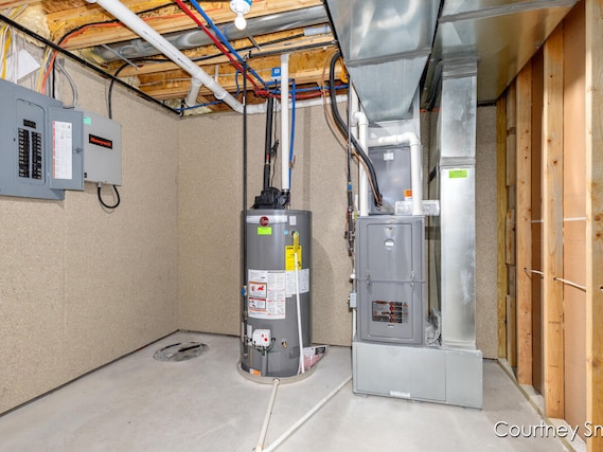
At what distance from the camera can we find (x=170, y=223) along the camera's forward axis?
3388mm

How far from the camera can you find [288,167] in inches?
109

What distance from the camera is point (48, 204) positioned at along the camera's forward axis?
222 cm

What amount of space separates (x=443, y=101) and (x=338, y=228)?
4.50 ft

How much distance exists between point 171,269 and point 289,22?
254cm

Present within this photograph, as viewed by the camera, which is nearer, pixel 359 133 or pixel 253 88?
pixel 359 133

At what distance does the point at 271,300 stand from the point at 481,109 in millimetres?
2363

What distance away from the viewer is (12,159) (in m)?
1.95

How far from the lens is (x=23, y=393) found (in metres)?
2.05

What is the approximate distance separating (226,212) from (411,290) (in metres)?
2.01

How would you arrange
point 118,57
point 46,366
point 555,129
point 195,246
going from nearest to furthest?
point 555,129 → point 46,366 → point 118,57 → point 195,246

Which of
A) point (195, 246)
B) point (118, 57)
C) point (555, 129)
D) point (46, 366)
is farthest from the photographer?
point (195, 246)

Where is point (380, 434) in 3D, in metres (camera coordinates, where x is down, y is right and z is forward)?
(1.15, 0.44, 1.77)

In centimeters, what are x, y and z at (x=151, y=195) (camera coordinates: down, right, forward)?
(-30, -145, 314)

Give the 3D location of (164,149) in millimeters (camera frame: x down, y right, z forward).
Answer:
(-777, -1390, 3312)

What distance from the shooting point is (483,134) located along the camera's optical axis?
2.72 meters

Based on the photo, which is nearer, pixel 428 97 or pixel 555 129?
pixel 555 129

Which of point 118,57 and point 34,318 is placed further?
point 118,57

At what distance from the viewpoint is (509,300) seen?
256cm

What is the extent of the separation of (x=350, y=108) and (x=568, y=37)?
1316mm

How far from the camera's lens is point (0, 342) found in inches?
76.1

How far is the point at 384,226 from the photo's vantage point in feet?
7.17

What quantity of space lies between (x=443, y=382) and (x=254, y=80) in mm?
2761
